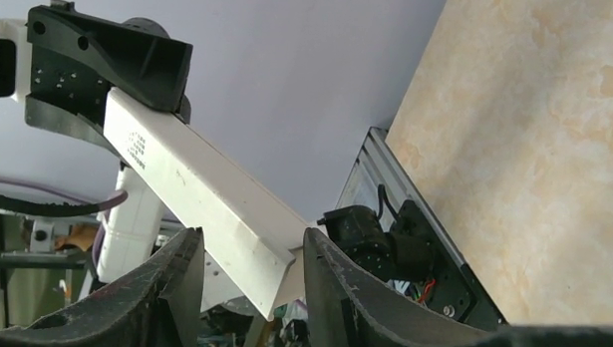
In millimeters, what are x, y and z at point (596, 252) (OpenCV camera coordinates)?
(246, 68, 391)

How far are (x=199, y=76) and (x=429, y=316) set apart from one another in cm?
69.5

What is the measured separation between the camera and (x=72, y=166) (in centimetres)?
76.1

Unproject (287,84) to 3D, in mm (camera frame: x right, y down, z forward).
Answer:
(-35, -156, 755)

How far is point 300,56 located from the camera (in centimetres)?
73.0

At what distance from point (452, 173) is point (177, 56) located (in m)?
0.429

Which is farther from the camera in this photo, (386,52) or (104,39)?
(386,52)

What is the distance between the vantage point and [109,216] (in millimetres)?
454

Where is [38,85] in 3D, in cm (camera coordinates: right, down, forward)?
(-17.9, -5.9, 27.0)

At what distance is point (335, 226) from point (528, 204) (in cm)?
21.4

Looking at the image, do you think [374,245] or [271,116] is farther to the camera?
[271,116]

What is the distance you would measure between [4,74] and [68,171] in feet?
1.806

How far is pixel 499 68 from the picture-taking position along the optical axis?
537mm

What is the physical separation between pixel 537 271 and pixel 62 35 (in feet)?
1.497

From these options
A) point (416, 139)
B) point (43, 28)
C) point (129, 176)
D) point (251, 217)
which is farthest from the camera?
point (416, 139)

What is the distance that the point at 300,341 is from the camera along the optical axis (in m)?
0.946

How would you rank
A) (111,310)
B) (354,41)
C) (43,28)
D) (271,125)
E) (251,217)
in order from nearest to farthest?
(111,310)
(251,217)
(43,28)
(354,41)
(271,125)

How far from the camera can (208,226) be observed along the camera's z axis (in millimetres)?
170

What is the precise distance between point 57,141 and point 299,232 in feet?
2.406

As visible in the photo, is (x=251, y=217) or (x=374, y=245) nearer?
(x=251, y=217)

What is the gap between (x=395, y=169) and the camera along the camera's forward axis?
72.8 centimetres

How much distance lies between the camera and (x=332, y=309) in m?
0.093

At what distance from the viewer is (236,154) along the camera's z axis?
0.811 m
